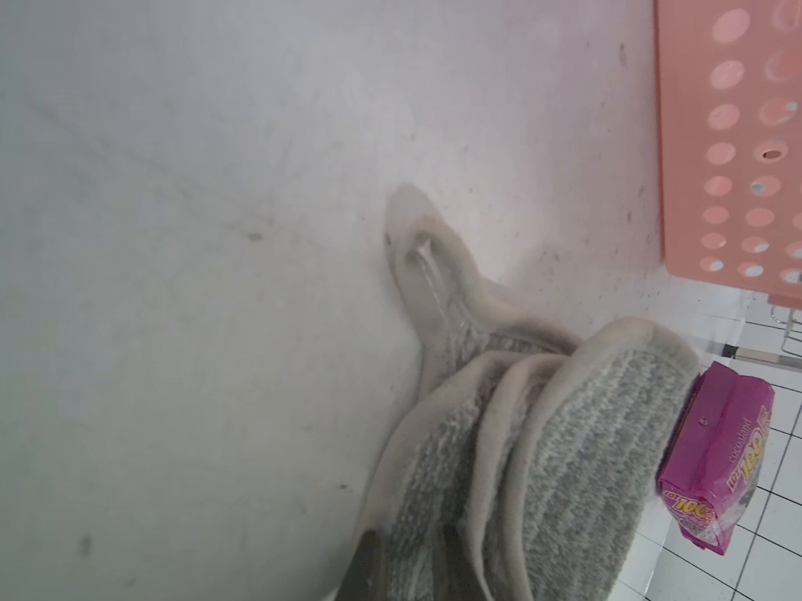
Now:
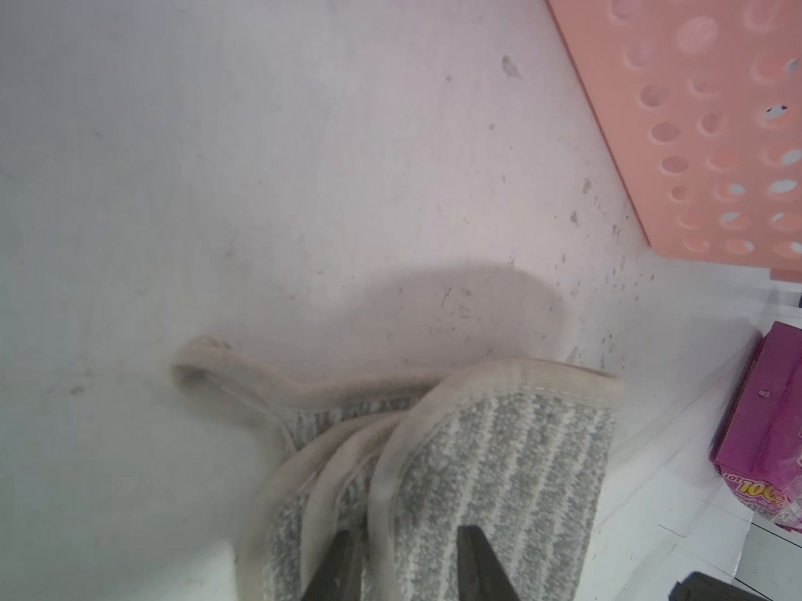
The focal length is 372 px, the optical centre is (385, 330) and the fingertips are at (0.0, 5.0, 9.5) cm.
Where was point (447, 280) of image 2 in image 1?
[547, 239]
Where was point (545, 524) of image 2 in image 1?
[624, 484]
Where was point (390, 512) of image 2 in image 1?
[535, 444]
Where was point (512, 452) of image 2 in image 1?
[623, 406]
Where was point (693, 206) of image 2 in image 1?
[722, 227]
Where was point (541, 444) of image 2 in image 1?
[645, 404]
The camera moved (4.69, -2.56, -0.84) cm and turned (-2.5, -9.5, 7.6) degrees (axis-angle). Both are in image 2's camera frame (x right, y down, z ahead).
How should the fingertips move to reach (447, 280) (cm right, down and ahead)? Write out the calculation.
Match in image 1: (547, 239)
Lens distortion: small
With the camera's turn undone = (547, 239) rotated by (2.5, 9.5, -7.6) degrees = (613, 185)
Parallax in x = 613 - 447 = 166 px
Pixels from centre = 613 - 385 = 228 px
Depth = (focal length * move right - pixels from centre * move ahead) / parallax = (372 * 4.69 - 228 * (-0.84)) / 166 = (1744.68 - (-191.52)) / 166 = 1936.2 / 166 = 11.7 cm
Right of the camera = (x - centre x) * depth / focal length = (447 - 385) * 11.7 / 372 = 1.9 cm
Down from the camera = (y - centre y) * depth / focal length = (280 - 330) * 11.7 / 372 = -1.6 cm
Offset = (right, down, depth) - fingertips = (1.9, -1.6, 11.7) - (0.0, 5.0, 9.5) = (1.9, -6.6, 2.2) cm
Is that point where the fingertips would close? no
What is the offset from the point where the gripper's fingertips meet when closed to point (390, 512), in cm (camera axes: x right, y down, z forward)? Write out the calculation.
Match in image 1: (535, 444)
Lens distortion: small
With the camera's turn undone = (535, 444) rotated by (2.5, 9.5, -7.6) degrees = (624, 409)
Parallax in x = 624 - 390 = 234 px
Pixels from centre = 624 - 385 = 239 px
Depth = (focal length * move right - pixels from centre * move ahead) / parallax = (372 * 4.69 - 239 * (-0.84)) / 234 = (1744.68 - (-200.76)) / 234 = 1945.44 / 234 = 8.3 cm
Right of the camera ≈ 0.1 cm
Down from the camera ≈ 3.8 cm
Offset = (right, down, depth) - fingertips = (0.1, 3.8, 8.3) - (0.0, 5.0, 9.5) = (0.1, -1.2, -1.2) cm
Is that point where the fingertips would close? maybe
